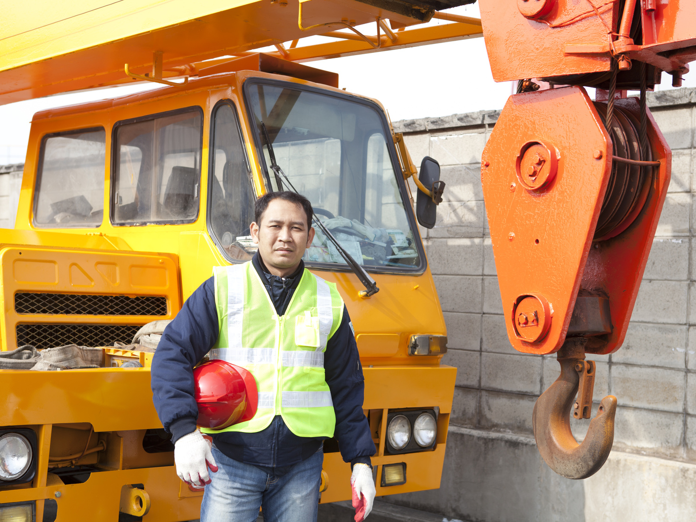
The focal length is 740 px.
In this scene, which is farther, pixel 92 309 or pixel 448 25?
pixel 448 25

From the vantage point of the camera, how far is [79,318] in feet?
11.5

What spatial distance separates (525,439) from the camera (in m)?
5.19

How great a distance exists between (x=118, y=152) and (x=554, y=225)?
2752 mm

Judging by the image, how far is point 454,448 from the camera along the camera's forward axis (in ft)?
18.2

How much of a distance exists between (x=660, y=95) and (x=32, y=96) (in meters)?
3.97

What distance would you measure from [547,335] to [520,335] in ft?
0.37

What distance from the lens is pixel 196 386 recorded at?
2336mm

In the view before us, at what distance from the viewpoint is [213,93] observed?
3787 millimetres

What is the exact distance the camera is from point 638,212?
8.31 feet

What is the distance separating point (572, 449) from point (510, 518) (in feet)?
9.58

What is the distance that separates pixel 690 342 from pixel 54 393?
3.66 metres

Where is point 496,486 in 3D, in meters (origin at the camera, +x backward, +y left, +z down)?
(-5.27, -1.06, 1.61)

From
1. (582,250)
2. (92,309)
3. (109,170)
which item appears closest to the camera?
(582,250)

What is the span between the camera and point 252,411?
2380 mm

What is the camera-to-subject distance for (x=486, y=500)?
531 cm

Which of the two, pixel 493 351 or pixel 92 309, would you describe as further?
pixel 493 351

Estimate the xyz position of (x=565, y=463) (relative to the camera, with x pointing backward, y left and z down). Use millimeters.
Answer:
(-2531, -745, 693)

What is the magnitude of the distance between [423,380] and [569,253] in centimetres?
164

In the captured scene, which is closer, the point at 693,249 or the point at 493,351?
the point at 693,249

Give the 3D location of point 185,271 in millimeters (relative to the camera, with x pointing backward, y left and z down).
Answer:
(-3744, 818, 54)

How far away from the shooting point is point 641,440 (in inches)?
185

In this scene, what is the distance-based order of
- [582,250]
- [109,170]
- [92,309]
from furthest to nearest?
[109,170] > [92,309] > [582,250]
